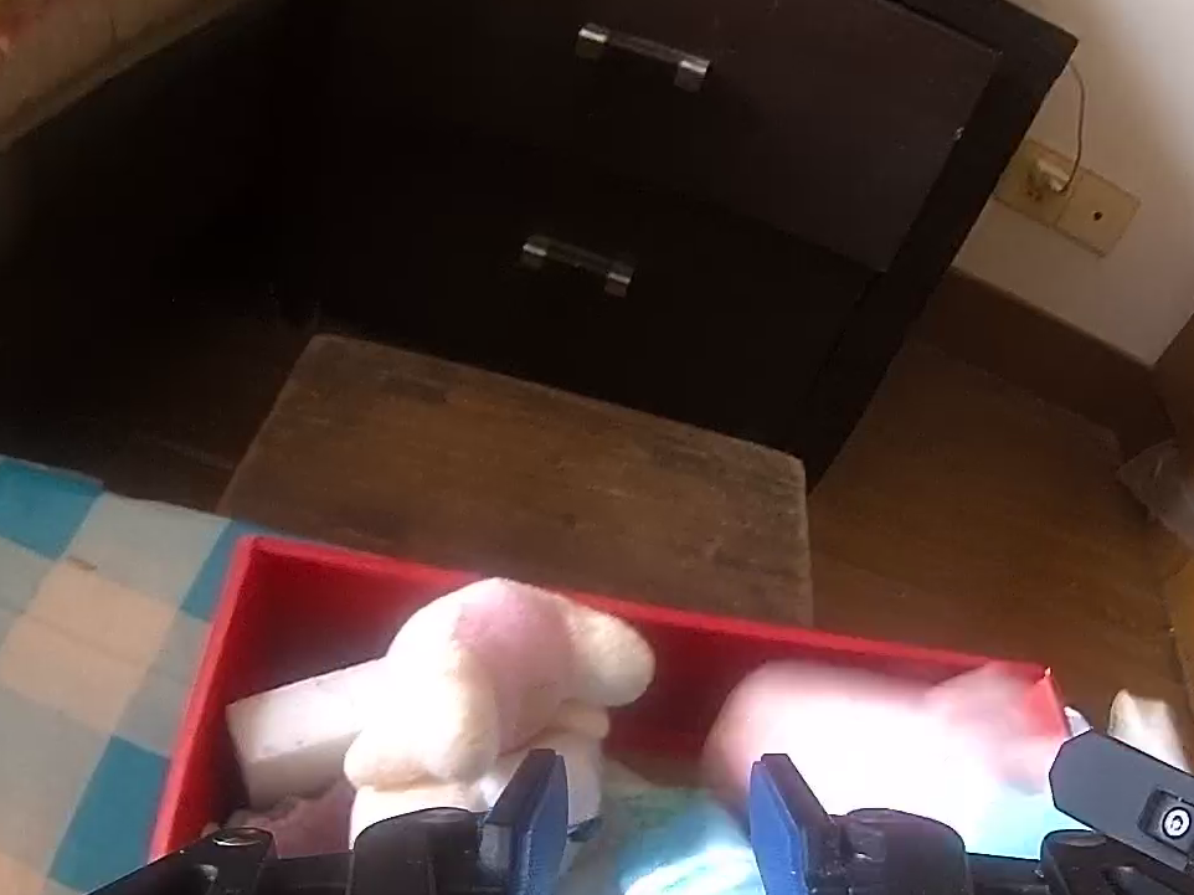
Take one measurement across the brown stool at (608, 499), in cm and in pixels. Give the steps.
Real span ≈ 27.1 cm
Endpoints: (262, 424), (809, 543)
Span in pixels = √((809 - 262)² + (543 - 424)²) = 560 px
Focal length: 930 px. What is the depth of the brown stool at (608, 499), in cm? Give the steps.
Depth = focal length × real span / span in pixels = 930 × 27.1 / 560 = 45.0 cm
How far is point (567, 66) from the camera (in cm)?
58.8
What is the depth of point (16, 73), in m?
0.327
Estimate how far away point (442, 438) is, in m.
0.429
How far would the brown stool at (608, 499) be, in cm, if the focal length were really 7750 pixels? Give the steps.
Depth = focal length × real span / span in pixels = 7750 × 27.1 / 560 = 375.0 cm
